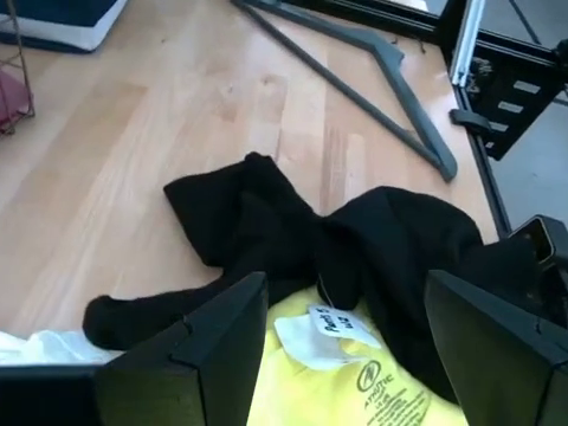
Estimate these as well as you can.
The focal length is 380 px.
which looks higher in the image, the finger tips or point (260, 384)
the finger tips

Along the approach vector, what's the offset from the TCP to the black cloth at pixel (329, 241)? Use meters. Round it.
0.12 m

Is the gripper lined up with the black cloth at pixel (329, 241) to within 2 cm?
no

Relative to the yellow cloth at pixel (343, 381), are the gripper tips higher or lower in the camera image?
higher

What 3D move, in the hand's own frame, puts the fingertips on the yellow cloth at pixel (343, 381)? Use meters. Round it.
right 0.01 m, then down 0.09 m, then forward 0.06 m

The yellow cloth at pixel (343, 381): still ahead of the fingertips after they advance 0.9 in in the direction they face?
yes

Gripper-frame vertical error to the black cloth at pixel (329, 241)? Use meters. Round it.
down 0.04 m

